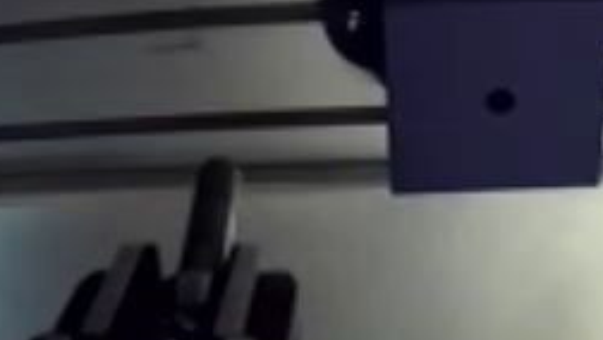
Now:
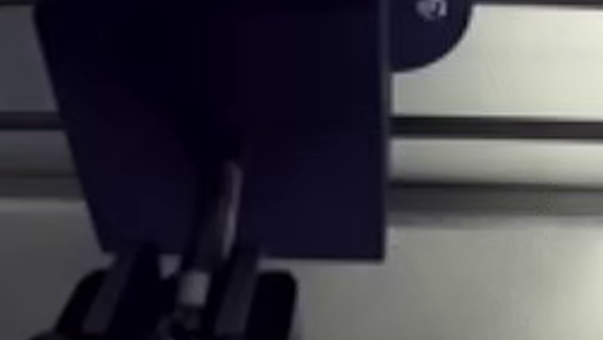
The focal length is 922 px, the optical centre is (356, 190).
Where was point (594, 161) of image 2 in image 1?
out of view
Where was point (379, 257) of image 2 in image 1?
[595, 182]
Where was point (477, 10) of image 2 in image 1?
out of view
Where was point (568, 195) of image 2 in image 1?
out of view
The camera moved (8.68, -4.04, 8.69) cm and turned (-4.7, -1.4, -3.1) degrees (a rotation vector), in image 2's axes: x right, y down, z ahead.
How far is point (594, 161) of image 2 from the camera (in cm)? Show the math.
In image 1: out of view, so can't triangulate
Estimated depth ≈ 29.4 cm
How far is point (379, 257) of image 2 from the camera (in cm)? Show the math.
In image 1: (595, 182)
Lens distortion: small
With the camera's turn undone = (595, 182) rotated by (4.7, 1.4, 3.1) degrees = (622, 120)
Disparity in x = 622 − 379 = 243 px
Pixels from centre = 622 − 356 = 266 px
Depth = (focal length × move right − pixels from centre × move ahead) / disparity = (922 × 8.68 − 266 × 8.69) / 243 = (8002.96 − 2311.54) / 243 = 5691.42 / 243 = 23.4 cm
